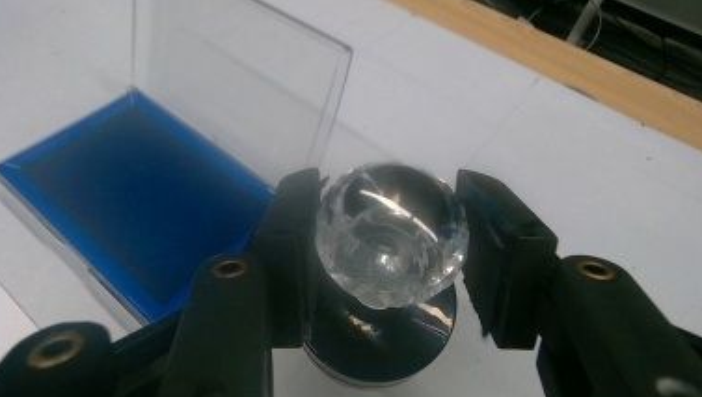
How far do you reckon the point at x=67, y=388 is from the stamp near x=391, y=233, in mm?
59 millimeters
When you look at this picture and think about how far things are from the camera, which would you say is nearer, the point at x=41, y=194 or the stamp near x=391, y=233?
The stamp near x=391, y=233
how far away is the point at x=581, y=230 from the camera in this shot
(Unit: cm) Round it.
23 centimeters
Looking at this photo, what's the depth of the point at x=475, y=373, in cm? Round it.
18 centimeters
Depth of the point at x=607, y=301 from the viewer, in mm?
63 millimeters
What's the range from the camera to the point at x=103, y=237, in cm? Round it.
19 centimeters
